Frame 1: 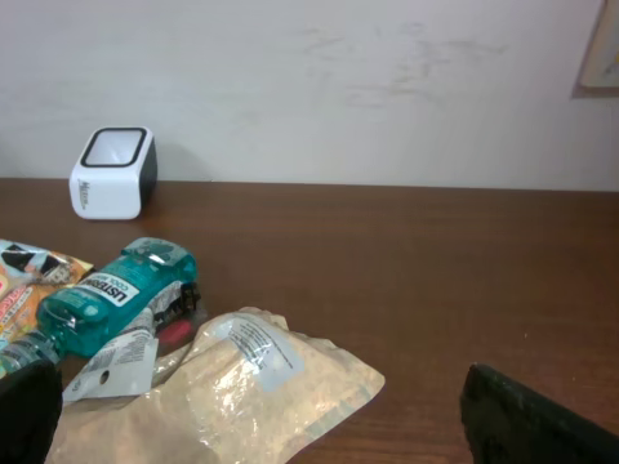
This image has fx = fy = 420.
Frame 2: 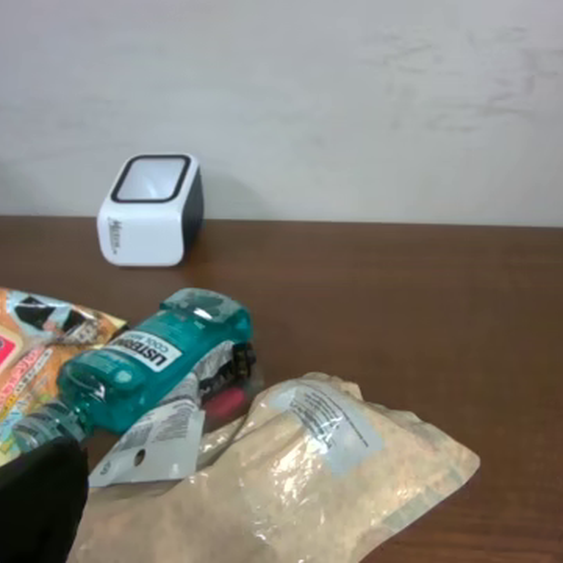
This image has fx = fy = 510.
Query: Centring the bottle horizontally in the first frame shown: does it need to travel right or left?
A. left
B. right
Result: B.
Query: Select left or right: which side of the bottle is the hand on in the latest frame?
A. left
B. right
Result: B.
